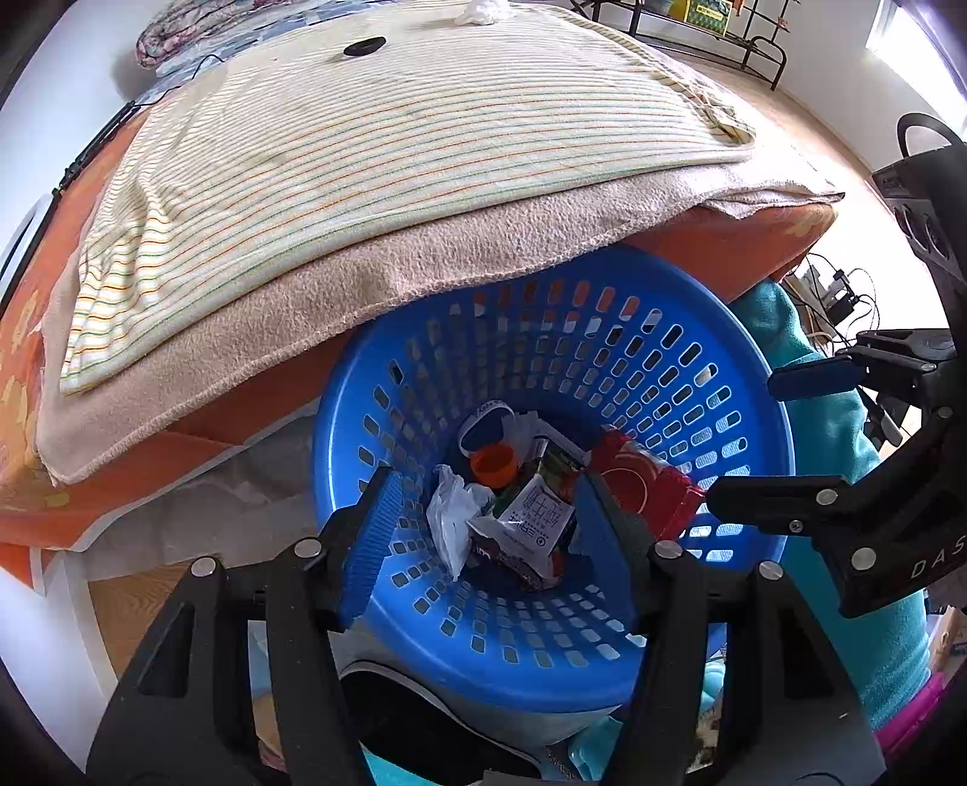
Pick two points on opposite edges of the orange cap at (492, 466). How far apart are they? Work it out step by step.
Actual span: about 4.6 cm
Opposite edges: (474, 477), (515, 455)
Span in pixels = sqrt((515 - 474)^2 + (477 - 455)^2) = 47 px
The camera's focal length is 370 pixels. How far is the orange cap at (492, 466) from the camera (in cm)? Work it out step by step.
Distance from the camera = focal length * actual span / span in pixels = 370 * 4.6 / 47 = 36.2 cm
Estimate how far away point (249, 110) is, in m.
0.171
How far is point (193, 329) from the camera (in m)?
0.107
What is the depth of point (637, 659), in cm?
13.0
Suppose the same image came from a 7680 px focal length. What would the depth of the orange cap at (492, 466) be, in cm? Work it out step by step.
Distance from the camera = focal length * actual span / span in pixels = 7680 * 4.6 / 47 = 751.7 cm
